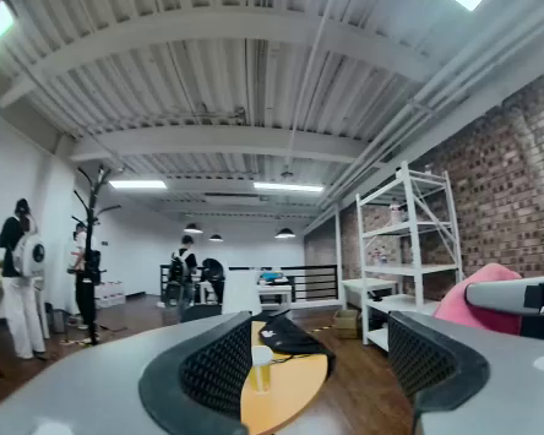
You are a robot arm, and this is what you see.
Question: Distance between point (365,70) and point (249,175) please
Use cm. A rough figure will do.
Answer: roughly 276 centimetres

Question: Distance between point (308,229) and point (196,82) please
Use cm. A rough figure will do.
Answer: roughly 408 centimetres

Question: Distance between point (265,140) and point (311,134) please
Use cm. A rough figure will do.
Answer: roughly 63 centimetres

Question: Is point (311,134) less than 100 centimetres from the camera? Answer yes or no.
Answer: no

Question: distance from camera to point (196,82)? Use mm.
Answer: roughly 1729 millimetres

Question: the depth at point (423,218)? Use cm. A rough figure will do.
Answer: roughly 158 centimetres

